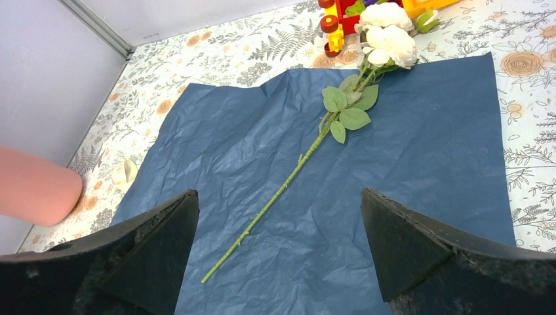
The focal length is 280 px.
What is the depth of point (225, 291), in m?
0.356
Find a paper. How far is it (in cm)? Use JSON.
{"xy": [419, 164], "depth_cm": 32.9}
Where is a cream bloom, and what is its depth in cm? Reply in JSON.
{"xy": [390, 42], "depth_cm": 37.2}
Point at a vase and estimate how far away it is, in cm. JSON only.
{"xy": [36, 193], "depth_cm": 52.1}
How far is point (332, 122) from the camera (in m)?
0.379
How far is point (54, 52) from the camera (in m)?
0.690
